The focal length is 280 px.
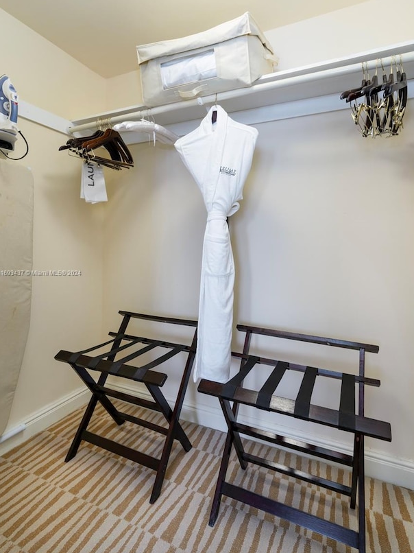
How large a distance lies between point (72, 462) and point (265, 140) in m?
2.20

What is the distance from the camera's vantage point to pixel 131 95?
7.09ft

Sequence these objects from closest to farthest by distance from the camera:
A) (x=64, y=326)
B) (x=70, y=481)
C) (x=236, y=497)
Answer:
(x=236, y=497)
(x=70, y=481)
(x=64, y=326)

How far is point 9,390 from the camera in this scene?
1.66m

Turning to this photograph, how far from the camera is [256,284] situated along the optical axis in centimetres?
178

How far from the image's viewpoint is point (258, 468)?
1.60 metres

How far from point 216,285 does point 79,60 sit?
1947 mm

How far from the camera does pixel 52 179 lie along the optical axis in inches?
74.9

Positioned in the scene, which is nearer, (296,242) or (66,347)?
(296,242)

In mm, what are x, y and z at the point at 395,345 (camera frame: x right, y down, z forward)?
(986, 359, 1474)

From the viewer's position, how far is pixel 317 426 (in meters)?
1.66

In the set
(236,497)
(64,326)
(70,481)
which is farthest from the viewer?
(64,326)

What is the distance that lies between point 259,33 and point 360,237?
3.70ft

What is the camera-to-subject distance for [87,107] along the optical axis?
2119mm

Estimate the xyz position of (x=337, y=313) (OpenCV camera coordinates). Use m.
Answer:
(0.73, 0.21, 1.58)

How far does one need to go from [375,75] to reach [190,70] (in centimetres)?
84

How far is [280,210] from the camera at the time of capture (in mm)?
1696

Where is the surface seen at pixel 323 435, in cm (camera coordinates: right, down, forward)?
(67, 92, 165)

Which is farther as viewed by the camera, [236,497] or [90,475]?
[90,475]

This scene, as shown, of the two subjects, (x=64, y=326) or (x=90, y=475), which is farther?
(x=64, y=326)

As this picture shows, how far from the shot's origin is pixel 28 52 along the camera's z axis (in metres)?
1.72

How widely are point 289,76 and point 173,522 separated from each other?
2.14 metres

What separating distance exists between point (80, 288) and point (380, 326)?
200 cm
